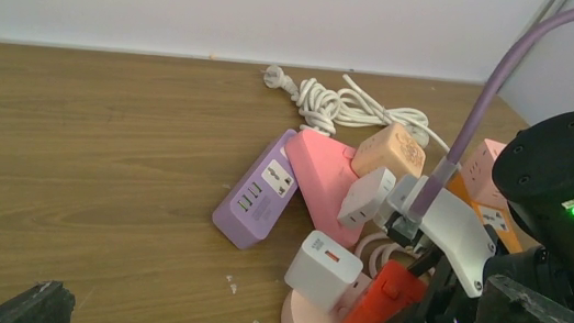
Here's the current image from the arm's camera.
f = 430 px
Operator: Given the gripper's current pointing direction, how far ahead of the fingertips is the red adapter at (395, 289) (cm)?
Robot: 18.1 centimeters.
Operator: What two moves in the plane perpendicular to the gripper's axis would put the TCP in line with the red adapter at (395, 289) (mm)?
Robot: Go 95 millimeters right and 166 millimeters down.
